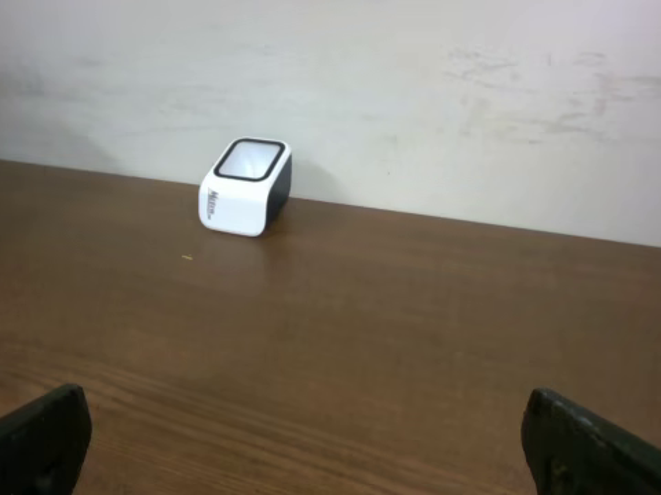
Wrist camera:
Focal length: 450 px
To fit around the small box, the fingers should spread 111 mm.
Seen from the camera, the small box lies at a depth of 534 mm.
